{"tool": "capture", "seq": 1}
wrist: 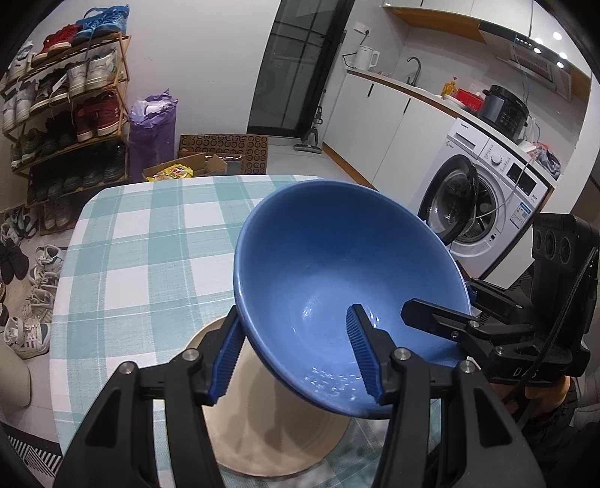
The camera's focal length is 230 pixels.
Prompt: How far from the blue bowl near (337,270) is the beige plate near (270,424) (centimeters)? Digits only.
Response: 18.5

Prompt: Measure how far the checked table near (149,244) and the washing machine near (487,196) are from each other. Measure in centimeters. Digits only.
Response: 130.8

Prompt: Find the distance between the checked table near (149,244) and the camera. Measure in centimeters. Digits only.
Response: 33.9

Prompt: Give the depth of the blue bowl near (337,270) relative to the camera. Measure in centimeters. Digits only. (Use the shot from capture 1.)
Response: 20.5

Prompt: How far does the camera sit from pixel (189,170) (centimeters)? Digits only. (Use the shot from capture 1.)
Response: 79.1

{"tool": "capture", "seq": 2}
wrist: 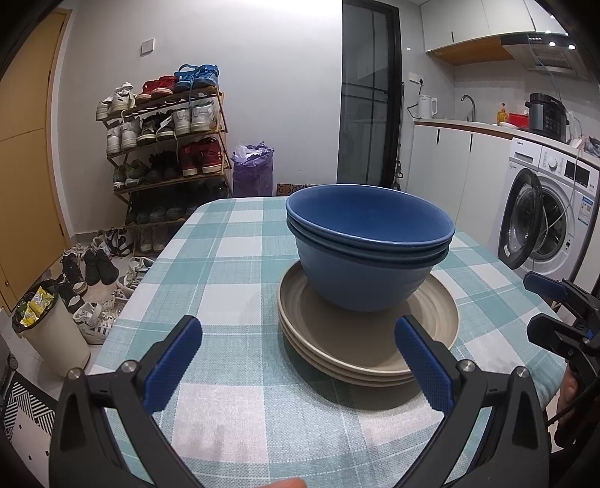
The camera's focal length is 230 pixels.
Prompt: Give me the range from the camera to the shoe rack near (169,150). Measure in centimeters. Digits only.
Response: 103.2

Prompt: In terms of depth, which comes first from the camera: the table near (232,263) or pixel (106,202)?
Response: table near (232,263)

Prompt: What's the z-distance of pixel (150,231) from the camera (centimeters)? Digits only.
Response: 119.2

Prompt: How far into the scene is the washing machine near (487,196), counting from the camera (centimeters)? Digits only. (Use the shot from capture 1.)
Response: 82.5

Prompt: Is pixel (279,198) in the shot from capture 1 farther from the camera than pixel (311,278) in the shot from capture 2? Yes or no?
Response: No

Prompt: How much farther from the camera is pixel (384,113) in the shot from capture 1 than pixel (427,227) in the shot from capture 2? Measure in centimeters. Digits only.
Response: 114.2

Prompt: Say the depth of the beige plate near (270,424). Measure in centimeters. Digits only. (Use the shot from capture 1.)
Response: 19.8

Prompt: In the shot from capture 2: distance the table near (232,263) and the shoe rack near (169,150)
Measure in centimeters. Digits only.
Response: 107.1

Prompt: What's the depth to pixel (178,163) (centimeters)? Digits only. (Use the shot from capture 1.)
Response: 82.1

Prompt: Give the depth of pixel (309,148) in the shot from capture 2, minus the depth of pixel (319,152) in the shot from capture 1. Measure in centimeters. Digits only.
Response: -78.2

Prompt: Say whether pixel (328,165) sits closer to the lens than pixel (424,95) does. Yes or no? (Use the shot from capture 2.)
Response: Yes

